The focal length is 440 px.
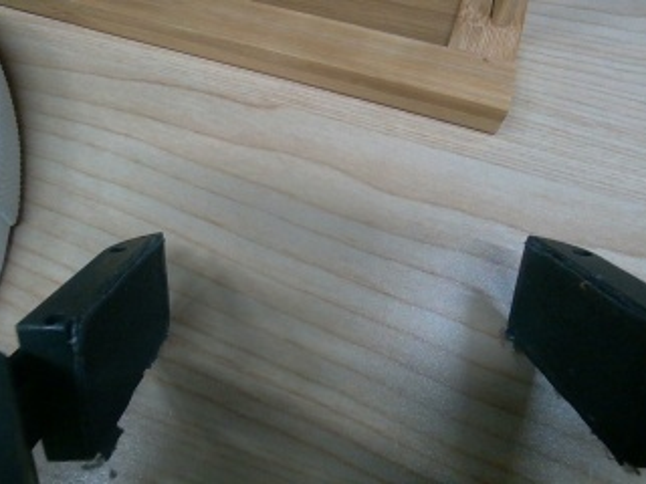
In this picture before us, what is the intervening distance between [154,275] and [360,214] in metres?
0.057

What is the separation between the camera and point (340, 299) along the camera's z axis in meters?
0.107

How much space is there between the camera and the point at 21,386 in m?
0.058

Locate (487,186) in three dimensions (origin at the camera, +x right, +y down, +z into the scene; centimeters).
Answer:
(4.5, -1.5, 12.5)

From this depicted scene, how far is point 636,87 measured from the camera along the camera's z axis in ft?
0.477

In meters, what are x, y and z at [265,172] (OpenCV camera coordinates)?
(-0.016, -0.020, 0.123)

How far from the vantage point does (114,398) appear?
68 mm

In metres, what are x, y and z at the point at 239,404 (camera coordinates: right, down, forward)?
(-0.018, 0.035, 0.094)

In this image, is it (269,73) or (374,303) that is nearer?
(374,303)

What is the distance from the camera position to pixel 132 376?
2.92 inches

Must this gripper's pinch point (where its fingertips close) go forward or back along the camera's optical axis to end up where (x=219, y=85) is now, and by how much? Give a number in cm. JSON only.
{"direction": "forward", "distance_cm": 2.5}

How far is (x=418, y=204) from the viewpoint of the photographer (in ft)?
0.395

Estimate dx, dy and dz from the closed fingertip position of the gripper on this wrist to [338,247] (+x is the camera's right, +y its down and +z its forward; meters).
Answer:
(0.002, -0.005, 0.000)

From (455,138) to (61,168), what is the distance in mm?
114

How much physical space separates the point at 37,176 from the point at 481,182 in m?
0.124

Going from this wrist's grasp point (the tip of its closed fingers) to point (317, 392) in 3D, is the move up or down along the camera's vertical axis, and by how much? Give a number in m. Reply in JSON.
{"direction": "down", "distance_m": 0.026}

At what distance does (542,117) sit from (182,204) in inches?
4.34

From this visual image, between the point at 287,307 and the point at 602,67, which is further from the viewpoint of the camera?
the point at 602,67

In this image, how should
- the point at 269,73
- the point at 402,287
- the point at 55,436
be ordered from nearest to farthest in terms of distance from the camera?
the point at 55,436 < the point at 402,287 < the point at 269,73

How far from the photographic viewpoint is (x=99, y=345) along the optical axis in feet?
0.207

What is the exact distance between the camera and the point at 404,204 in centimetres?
12.0

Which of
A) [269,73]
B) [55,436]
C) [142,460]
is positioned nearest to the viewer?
[55,436]

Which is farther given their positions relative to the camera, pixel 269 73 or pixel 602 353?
pixel 269 73

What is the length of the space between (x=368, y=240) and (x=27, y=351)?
7.9 centimetres

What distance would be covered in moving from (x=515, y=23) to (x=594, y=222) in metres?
0.067

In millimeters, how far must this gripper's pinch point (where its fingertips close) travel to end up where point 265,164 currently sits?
36

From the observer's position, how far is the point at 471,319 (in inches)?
4.18
